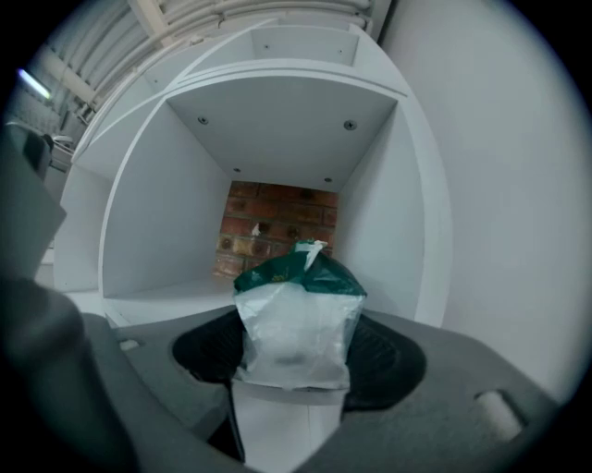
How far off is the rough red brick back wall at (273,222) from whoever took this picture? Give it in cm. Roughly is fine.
40
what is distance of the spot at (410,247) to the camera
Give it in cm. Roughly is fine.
8
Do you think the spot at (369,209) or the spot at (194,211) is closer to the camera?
spot at (369,209)
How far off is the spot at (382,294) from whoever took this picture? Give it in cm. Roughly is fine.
11
